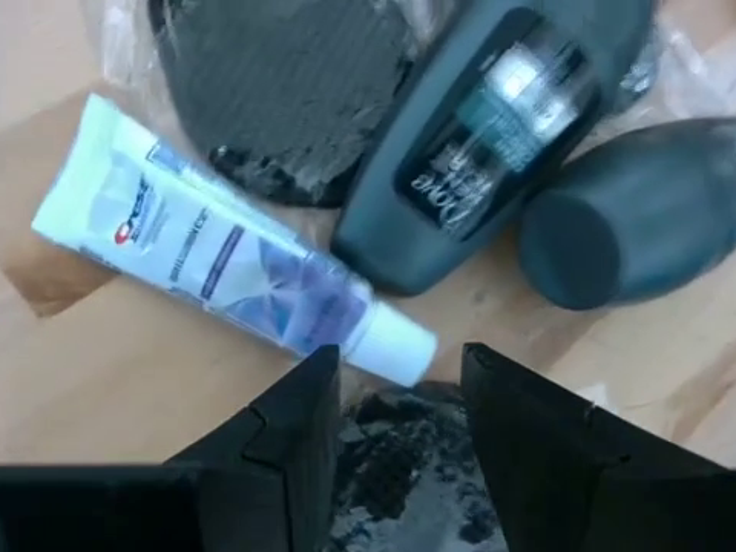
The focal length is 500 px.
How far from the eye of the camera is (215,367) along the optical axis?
0.125 metres

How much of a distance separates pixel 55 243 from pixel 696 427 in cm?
19.6

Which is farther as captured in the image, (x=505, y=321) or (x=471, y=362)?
(x=505, y=321)

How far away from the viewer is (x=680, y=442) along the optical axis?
15.9 cm

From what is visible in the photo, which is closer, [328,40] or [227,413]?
[227,413]

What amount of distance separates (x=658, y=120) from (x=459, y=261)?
0.352 ft

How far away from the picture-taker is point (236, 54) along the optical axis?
138 millimetres

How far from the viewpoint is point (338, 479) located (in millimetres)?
120

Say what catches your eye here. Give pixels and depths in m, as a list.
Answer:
- dark Dove bottle (503, 138): 0.118 m
- white Crest tube (229, 252): 0.116 m

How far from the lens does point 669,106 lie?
0.595 feet

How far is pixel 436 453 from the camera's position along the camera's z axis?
0.127 m

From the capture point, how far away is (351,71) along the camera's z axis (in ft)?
0.476

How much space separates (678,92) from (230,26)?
0.521 feet

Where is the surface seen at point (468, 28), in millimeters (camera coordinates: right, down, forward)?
(24, -58, 118)

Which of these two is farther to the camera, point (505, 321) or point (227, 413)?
point (505, 321)

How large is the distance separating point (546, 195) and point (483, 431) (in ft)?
0.198

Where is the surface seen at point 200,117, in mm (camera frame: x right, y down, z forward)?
(-45, -43, 132)

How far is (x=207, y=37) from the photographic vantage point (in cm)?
13.6
